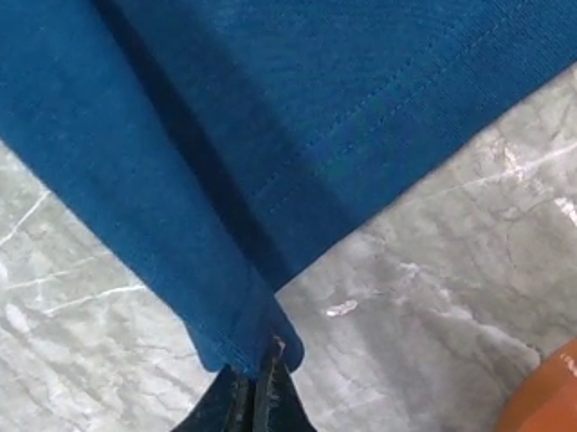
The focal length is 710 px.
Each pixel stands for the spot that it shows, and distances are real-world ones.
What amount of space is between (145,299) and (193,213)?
41 millimetres

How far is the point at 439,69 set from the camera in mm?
172

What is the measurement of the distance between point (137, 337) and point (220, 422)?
4.24 inches

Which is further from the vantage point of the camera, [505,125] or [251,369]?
[505,125]

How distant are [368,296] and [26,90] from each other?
0.10m

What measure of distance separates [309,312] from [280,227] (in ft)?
0.09

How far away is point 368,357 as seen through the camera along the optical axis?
0.667ft

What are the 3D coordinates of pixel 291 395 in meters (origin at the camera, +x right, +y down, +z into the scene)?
(0.000, 0.031, 0.118)

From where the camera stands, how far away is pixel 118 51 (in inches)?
6.73

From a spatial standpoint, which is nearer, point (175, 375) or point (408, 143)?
point (408, 143)

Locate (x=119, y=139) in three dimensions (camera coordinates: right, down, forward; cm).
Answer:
(-4.0, -1.8, 17.0)

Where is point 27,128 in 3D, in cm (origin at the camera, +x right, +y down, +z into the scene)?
(-6.1, -2.0, 16.8)

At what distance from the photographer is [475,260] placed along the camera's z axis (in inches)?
7.53

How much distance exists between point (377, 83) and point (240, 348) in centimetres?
7.3

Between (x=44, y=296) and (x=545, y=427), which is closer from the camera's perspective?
(x=545, y=427)

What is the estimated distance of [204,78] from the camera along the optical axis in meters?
0.17

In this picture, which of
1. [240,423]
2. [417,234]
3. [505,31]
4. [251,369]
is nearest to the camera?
[240,423]

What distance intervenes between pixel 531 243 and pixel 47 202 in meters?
0.13

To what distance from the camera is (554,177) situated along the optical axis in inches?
7.18

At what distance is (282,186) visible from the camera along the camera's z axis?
0.18 meters

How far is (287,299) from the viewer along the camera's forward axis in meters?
0.20

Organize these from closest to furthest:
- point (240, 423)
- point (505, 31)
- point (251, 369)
point (240, 423)
point (251, 369)
point (505, 31)

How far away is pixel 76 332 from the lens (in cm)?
20.7
